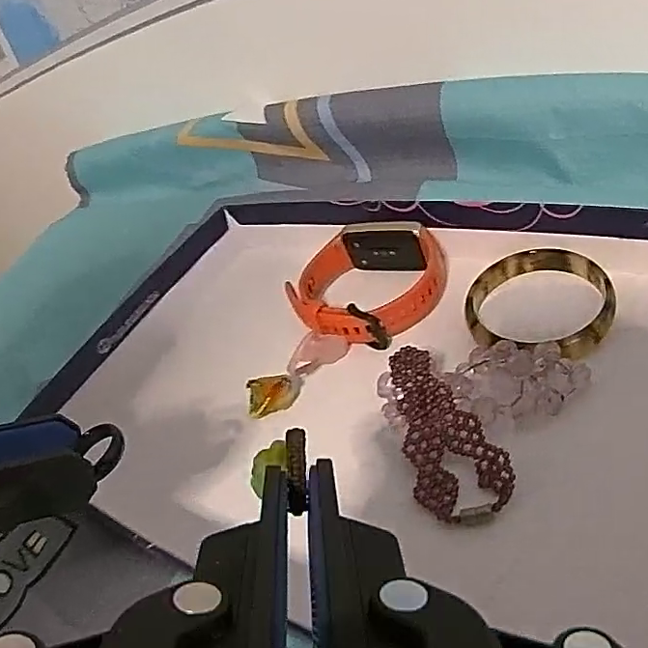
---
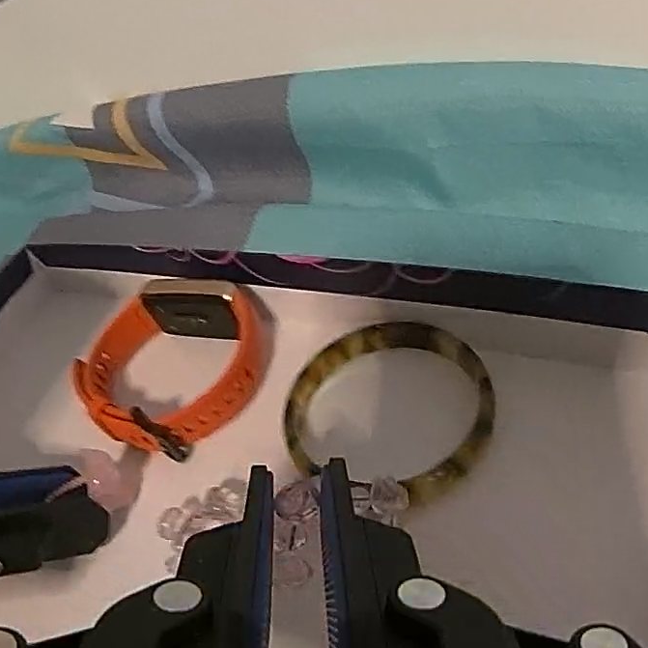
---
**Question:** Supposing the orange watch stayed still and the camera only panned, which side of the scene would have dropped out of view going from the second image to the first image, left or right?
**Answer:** right

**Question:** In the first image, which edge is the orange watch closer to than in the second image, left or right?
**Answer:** right

